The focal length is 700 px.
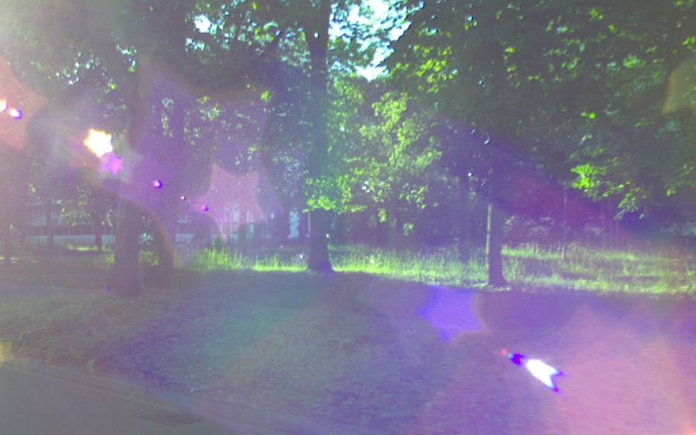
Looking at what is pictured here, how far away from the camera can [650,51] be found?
9729 millimetres

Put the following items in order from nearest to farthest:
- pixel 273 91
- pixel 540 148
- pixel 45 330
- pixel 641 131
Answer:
pixel 45 330, pixel 540 148, pixel 641 131, pixel 273 91

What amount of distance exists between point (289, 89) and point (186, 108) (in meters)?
5.95

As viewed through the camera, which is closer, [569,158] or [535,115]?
[535,115]

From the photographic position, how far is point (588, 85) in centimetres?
1094

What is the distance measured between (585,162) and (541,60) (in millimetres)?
6210

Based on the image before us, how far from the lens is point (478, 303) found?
502 inches

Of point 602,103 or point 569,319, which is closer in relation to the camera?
point 602,103

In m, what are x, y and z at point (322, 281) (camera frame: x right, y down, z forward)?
(-0.76, 1.76, 19.93)

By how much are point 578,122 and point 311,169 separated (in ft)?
30.2

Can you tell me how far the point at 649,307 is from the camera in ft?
39.5

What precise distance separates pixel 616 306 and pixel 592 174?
11.7 feet

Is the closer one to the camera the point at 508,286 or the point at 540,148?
the point at 540,148

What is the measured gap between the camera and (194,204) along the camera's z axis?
20091mm

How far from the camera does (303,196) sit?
19493 mm

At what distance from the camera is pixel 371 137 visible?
117 feet

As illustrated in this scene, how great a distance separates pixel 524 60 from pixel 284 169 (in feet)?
30.1

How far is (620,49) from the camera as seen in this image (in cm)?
935

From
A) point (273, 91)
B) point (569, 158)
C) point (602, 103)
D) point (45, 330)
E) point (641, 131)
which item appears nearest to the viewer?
point (45, 330)

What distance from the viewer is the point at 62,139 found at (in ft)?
48.2

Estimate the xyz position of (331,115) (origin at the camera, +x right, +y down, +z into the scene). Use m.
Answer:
(-0.43, -2.24, 15.90)

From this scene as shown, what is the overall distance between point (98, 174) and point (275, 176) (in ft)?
22.2

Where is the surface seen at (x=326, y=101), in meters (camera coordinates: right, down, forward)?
(-0.63, -2.99, 18.74)
